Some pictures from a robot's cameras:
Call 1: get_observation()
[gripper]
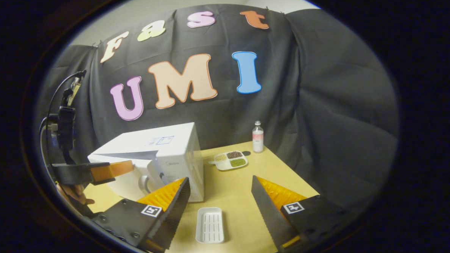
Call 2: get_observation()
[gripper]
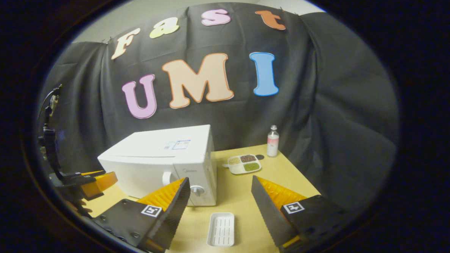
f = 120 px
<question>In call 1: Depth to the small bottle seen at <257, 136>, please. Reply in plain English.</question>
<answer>The depth is 61.4 cm.</answer>
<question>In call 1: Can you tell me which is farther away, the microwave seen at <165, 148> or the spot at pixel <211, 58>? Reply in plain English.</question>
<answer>It would be the spot at pixel <211, 58>.</answer>
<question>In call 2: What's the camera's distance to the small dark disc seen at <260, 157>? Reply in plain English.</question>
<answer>Looks like 63.3 cm.</answer>
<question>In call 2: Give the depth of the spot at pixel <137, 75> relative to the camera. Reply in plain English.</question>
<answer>The camera is 55.2 cm from the spot at pixel <137, 75>.</answer>
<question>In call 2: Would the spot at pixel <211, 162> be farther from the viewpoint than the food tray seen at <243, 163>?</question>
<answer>no</answer>
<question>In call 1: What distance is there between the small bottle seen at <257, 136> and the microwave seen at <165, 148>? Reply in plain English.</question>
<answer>Just about 45.8 cm.</answer>
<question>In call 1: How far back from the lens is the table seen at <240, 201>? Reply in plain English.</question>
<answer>The table seen at <240, 201> sits about 34.1 cm away.</answer>
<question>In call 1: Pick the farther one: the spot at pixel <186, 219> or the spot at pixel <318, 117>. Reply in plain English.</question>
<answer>The spot at pixel <318, 117> is more distant.</answer>
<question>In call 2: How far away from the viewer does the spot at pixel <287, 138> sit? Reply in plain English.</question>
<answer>Somewhere near 76.3 cm.</answer>
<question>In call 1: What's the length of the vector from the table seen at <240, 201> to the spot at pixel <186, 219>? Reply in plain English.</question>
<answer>Around 19.9 cm.</answer>
